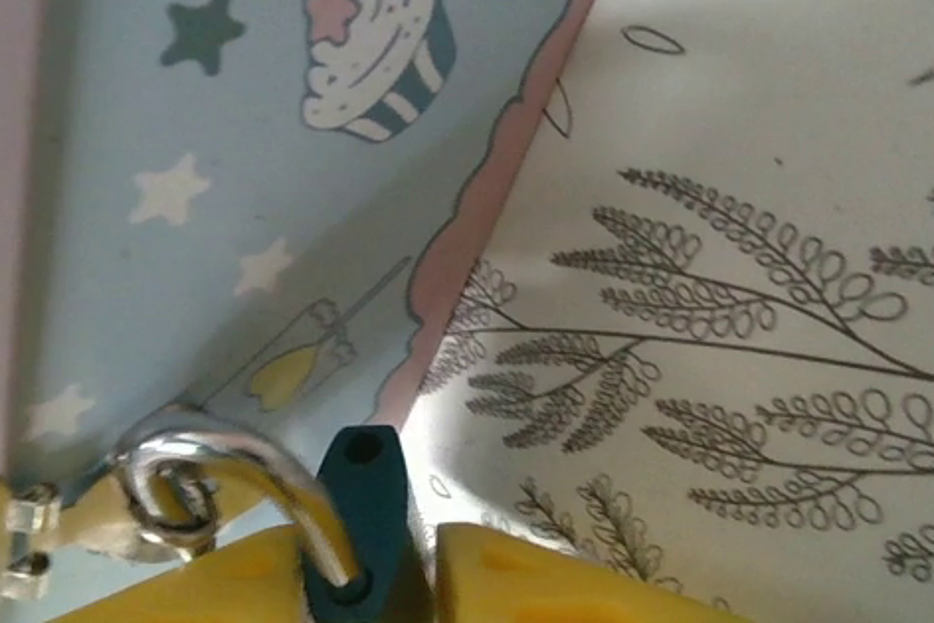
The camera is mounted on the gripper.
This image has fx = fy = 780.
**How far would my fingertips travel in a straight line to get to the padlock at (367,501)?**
1.1 cm

